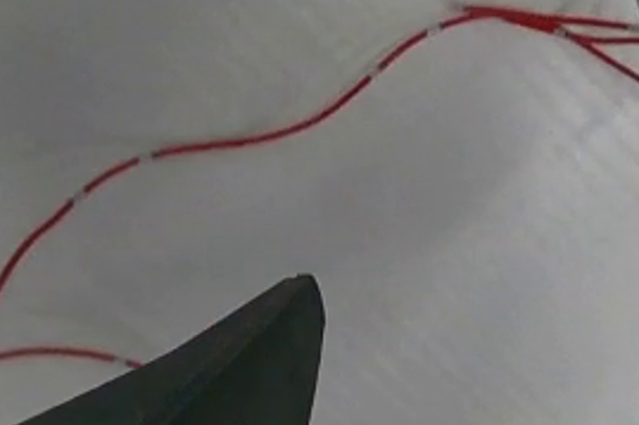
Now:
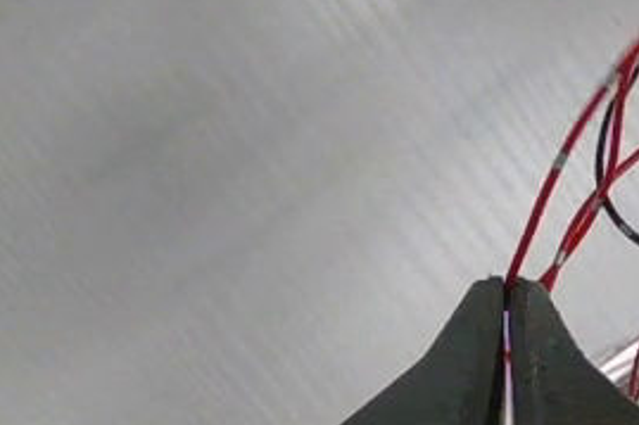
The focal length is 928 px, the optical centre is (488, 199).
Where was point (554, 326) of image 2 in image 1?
on the gripper
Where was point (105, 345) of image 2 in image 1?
out of view
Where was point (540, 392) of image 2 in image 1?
on the gripper
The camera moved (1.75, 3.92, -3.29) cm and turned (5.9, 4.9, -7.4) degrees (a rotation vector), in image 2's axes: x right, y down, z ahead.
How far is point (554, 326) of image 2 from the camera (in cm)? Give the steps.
Same point in image 1: it moves with the camera, so can't triangulate
Estimated depth: about 11.7 cm
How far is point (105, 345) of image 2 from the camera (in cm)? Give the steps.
Same point in image 1: out of view, so can't triangulate
Estimated depth: about 23.4 cm
